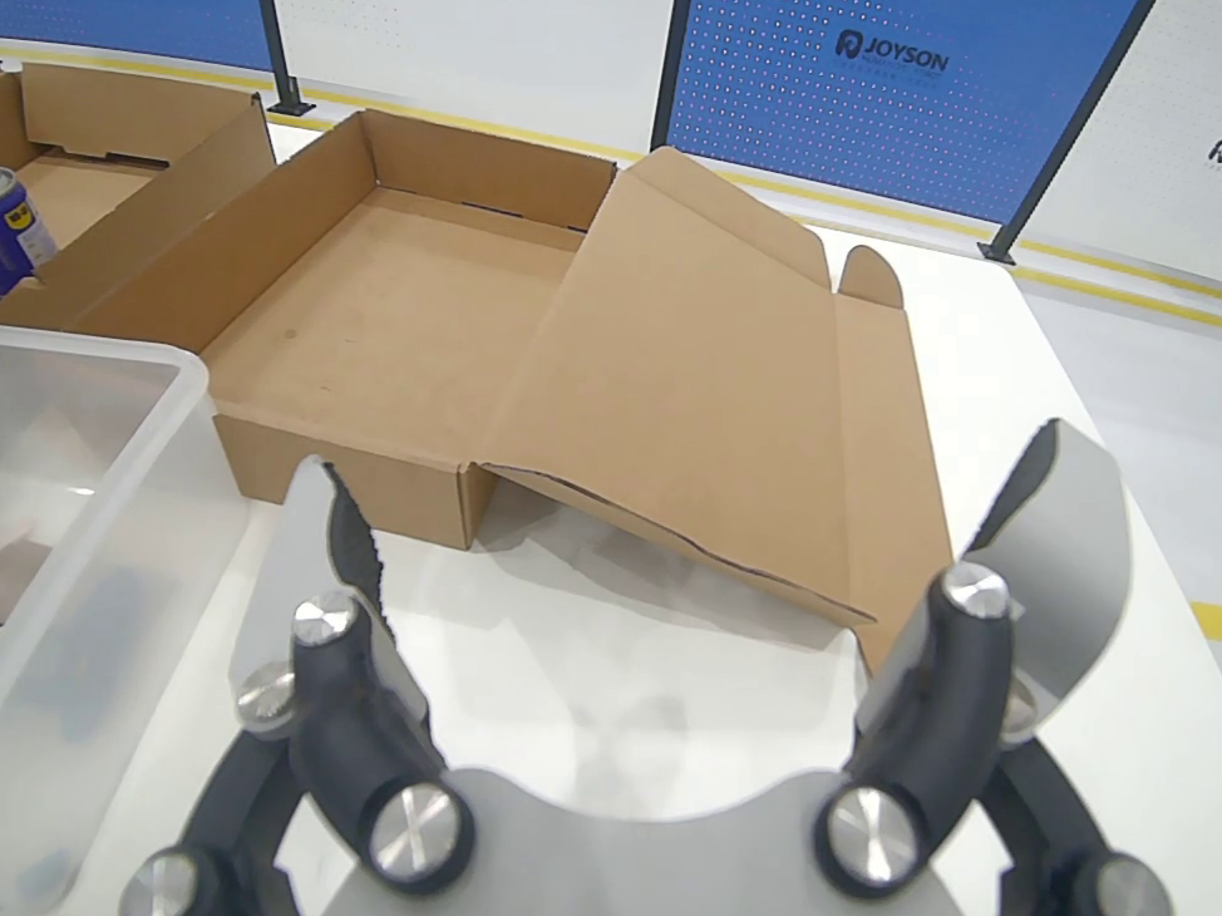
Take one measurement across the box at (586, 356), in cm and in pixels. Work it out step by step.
Real size ≈ 48.3 cm
Edges: (176, 244), (930, 451)
Size in the image = √((930 − 176)² + (451 − 244)²) = 782 px
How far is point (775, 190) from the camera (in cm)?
242.8
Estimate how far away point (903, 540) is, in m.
0.349
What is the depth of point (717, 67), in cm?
215.5
